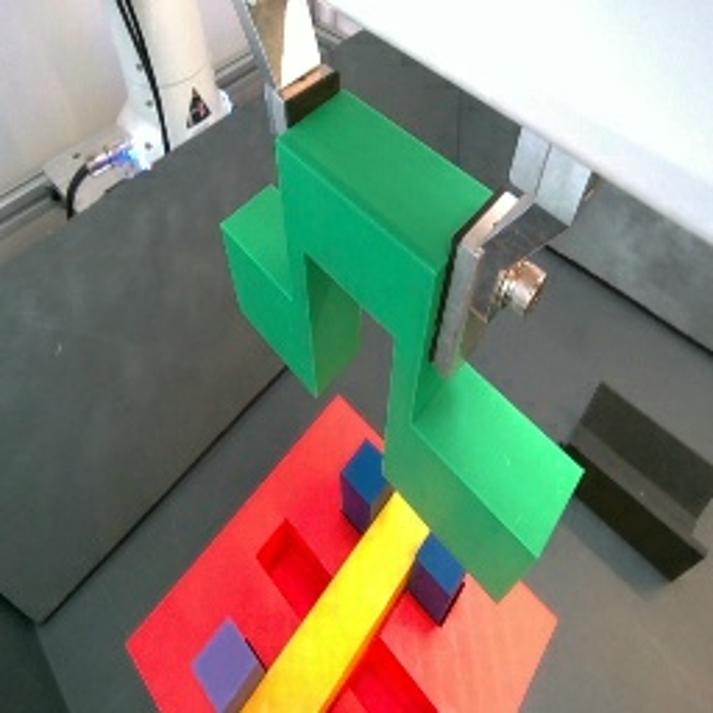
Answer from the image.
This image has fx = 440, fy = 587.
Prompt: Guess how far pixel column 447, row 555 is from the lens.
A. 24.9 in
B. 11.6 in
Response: B. 11.6 in

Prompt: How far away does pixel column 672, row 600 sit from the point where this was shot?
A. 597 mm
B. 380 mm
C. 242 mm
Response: B. 380 mm

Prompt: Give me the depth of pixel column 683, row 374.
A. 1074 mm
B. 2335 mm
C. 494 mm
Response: C. 494 mm

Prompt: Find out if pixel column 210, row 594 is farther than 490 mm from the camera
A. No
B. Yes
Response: A. No

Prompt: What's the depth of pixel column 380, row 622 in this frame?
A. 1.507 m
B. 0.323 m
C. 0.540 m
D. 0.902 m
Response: B. 0.323 m

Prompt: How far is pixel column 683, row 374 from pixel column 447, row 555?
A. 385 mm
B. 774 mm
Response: A. 385 mm

